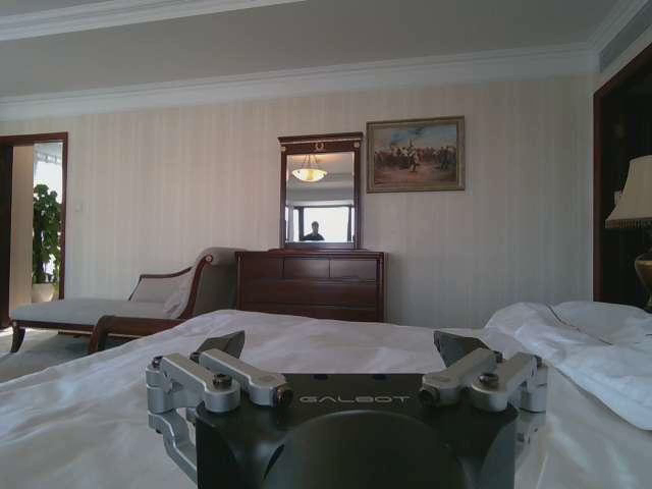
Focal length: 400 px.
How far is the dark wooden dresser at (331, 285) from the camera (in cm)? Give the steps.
Actual size ≈ 112.1 cm
Opposite edges: (237, 285), (383, 285)
Apparent size = 383 − 237 = 146 px
Distance = focal length × actual size / apparent size = 400 × 112.1 / 146 = 307.1 cm
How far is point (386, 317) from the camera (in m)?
3.305
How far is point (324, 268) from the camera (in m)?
2.958
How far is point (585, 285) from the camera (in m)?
2.984
